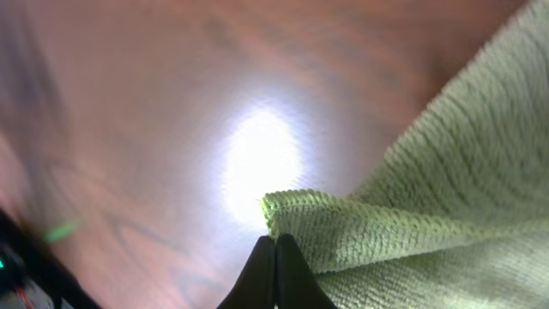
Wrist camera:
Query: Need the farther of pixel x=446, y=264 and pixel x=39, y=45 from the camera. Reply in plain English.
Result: Given pixel x=446, y=264 and pixel x=39, y=45, the farther one from the lens is pixel x=39, y=45.
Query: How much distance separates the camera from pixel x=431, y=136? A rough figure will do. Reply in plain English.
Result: Pixel x=431, y=136 lies at roughly 13 cm from the camera.
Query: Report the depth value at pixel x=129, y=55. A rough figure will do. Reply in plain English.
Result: The z-distance from the camera to pixel x=129, y=55 is 21 cm.
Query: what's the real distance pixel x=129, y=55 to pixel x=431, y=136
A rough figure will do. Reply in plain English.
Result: Pixel x=129, y=55 and pixel x=431, y=136 sit about 21 cm from each other.
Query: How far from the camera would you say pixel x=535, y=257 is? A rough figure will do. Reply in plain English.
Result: The camera is separated from pixel x=535, y=257 by 13 cm.
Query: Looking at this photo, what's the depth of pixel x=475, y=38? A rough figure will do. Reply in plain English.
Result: From where the picture was taken, pixel x=475, y=38 is about 12 cm away.
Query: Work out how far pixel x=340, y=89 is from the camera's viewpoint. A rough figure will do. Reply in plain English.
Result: From the lens, pixel x=340, y=89 is about 15 cm away.
